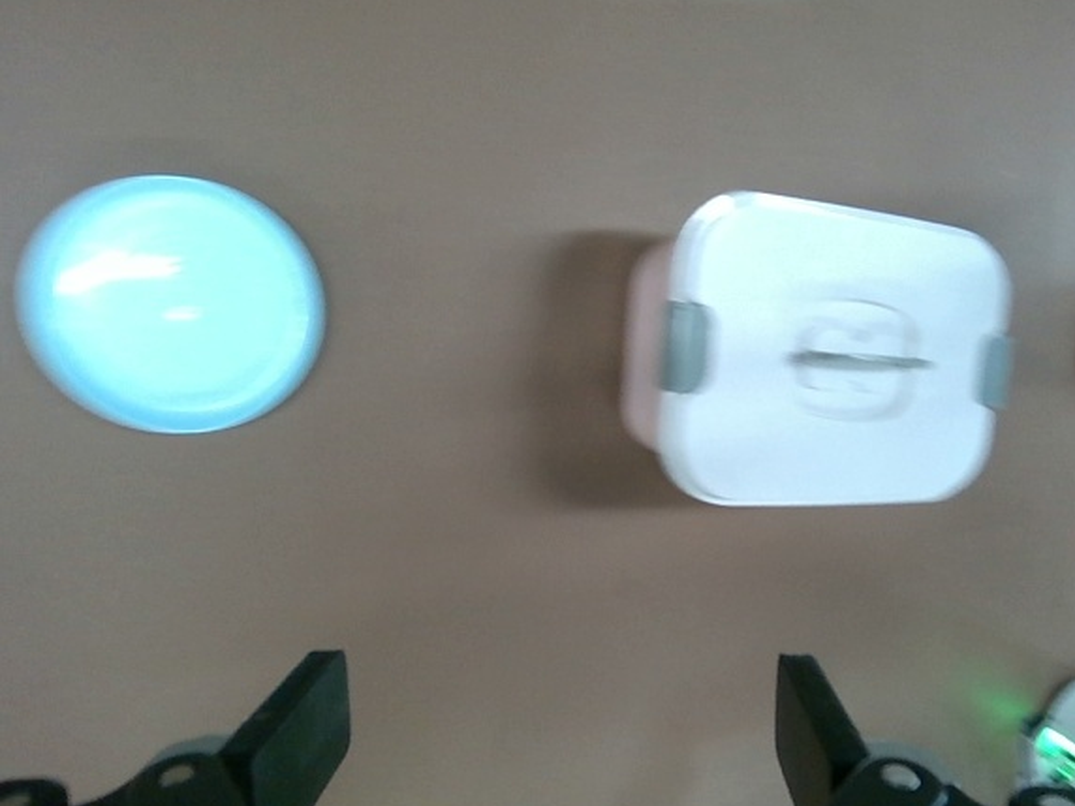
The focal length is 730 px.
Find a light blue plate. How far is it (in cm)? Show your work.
Location: (173, 309)
Edges: (171, 177), (171, 433)
Span in the image = 433 - 177 = 256 px
Real span ≈ 18.5 cm
Distance = focal length * real span / span in the image = 730 * 18.5 / 256 = 52.8 cm
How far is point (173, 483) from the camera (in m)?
0.56
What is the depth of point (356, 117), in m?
0.57
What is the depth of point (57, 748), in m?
0.55
